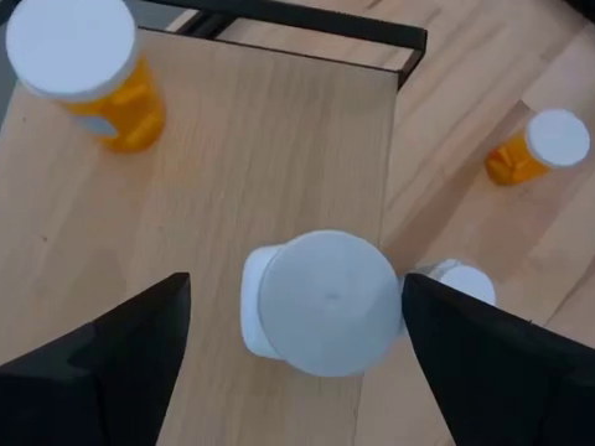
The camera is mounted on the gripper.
<question>Let me know the depth of the orange bottle located at (89,72).</question>
<answer>13.7 cm</answer>
<question>Let me know the depth of the white bottle located at (325,302).</question>
<answer>10.8 cm</answer>
<question>Self-check: in my camera frame, up or down to aim at the orange bottle located at (89,72)?</question>
<answer>Up</answer>
<question>Find the left/right offset of the orange bottle located at (89,72) relative to the tips of the gripper.</question>
<answer>Left: 7.1 cm</answer>
<question>How far does the white bottle located at (325,302) sit to either side of the jaws?</question>
<answer>Right: 0.5 cm</answer>
